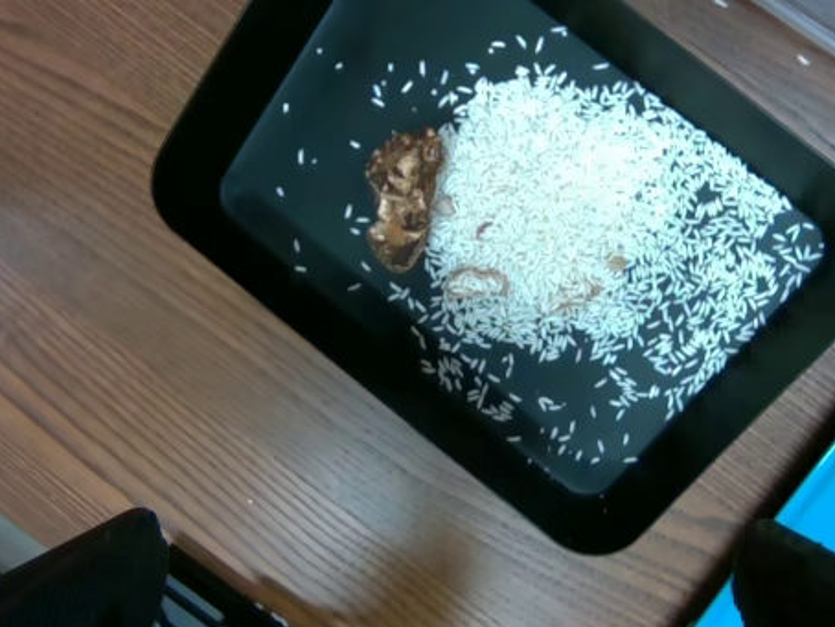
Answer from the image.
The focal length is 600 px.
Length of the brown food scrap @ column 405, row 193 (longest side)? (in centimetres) I make the brown food scrap @ column 405, row 193 about 5.9 cm.
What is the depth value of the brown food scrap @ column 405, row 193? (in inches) That's 10.2 in.
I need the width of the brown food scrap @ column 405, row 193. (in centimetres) Maybe 2.6 cm.
